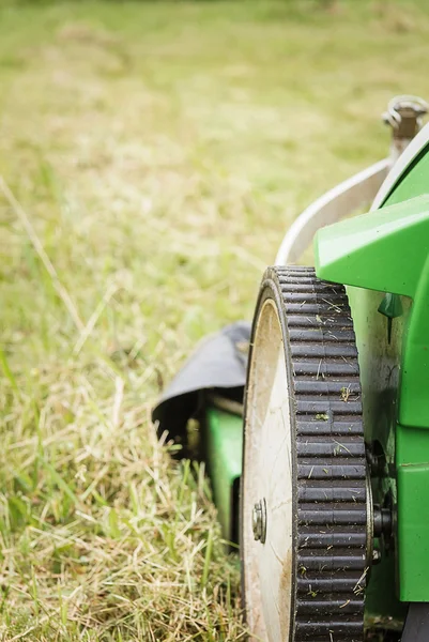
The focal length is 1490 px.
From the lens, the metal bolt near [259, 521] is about 606 millimeters away.
